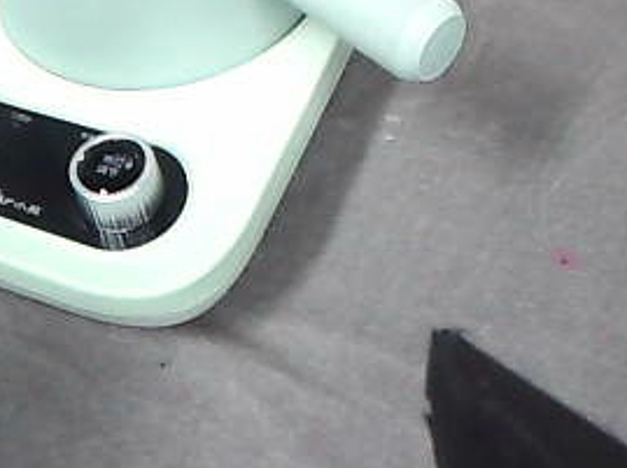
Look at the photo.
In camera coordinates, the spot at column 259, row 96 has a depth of 42.0 cm.
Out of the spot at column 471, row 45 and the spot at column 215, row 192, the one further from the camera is the spot at column 471, row 45.
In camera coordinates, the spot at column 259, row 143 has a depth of 40.8 cm.
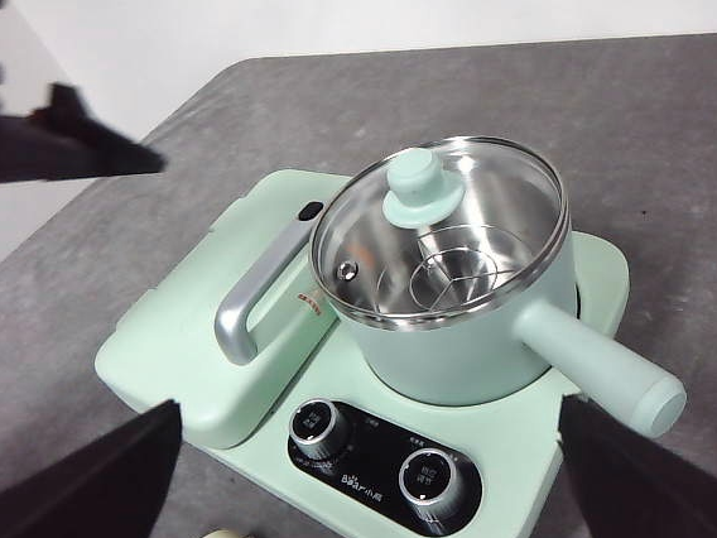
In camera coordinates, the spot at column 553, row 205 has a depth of 31.0 cm.
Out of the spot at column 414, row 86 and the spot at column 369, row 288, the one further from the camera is the spot at column 414, row 86.
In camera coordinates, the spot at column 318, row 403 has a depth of 36.3 cm.
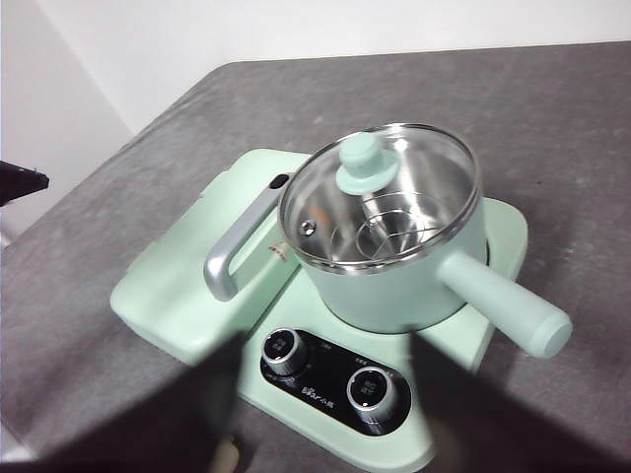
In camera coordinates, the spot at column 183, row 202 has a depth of 69.8 cm.
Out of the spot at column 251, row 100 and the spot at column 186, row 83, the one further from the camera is the spot at column 186, row 83.
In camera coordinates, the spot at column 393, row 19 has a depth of 75.5 cm.
